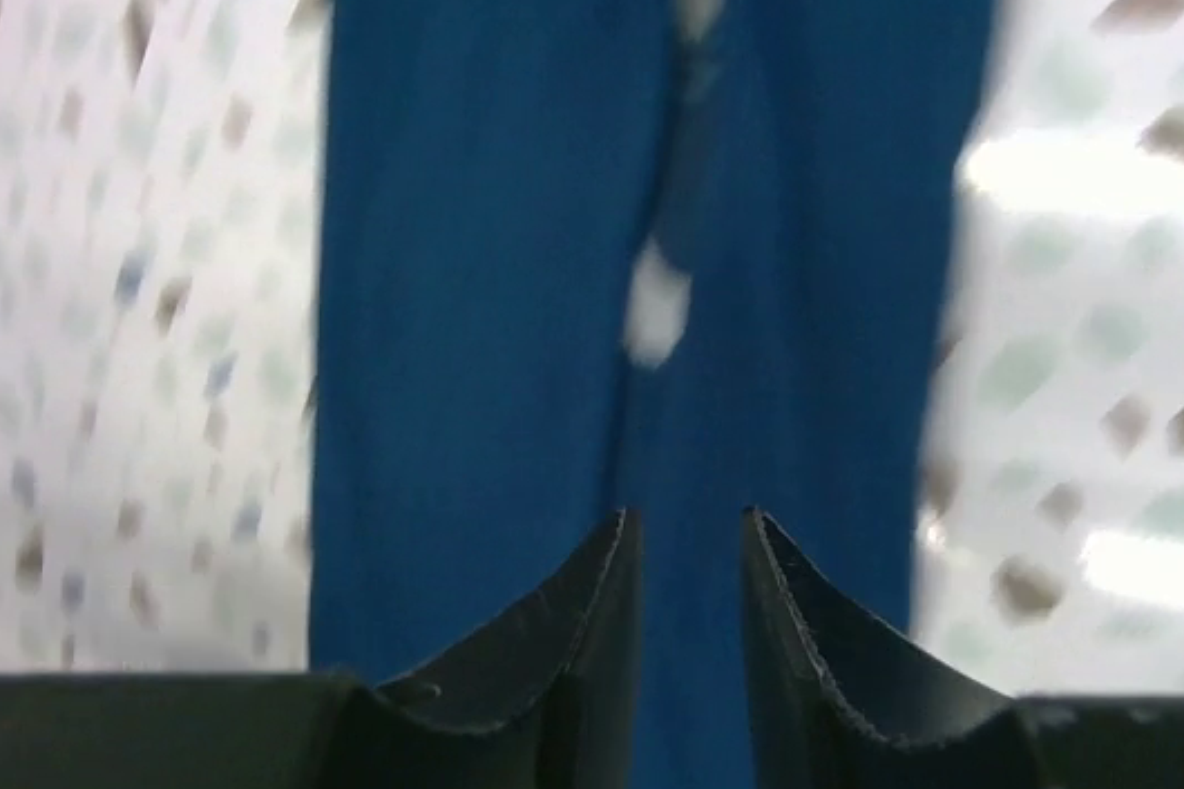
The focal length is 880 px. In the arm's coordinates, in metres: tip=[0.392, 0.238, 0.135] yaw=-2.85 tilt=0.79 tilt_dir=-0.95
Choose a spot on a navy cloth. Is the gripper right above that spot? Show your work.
Navy cloth: pixel (514, 137)
Where the gripper would land: (815, 433)
Gap right in the picture ≈ -0.095 m
Gap up in the picture ≈ 0.089 m
Picture right, in the arm's axes = (cos(yaw), sin(yaw)) = (cos(-2.85), sin(-2.85)) = (-0.958, -0.287)
Picture up, in the arm's axes = (-sin(yaw), cos(yaw)) = (0.287, -0.958)
Move = gap right × picture right + gap up × picture up = -0.095 × (-0.958, -0.287) + 0.089 × (0.287, -0.958) = (0.117, -0.058) m
Target = tip + move = (0.392, 0.238) + (0.117, -0.058) = (0.509, 0.180) m
Distance to move = √(0.117² + (-0.058)²) = 0.131 m
Lined up (within 0.02 m)? 0.131 ≥ 0.02, so no
